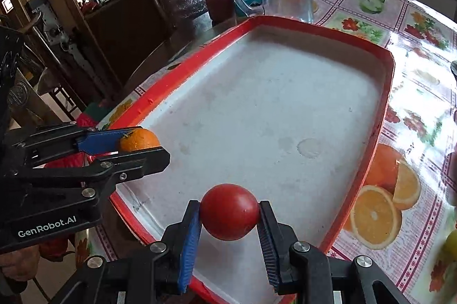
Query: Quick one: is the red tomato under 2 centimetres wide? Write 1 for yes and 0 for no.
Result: 0
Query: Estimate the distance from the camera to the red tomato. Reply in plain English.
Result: Somewhere near 10.5 centimetres.
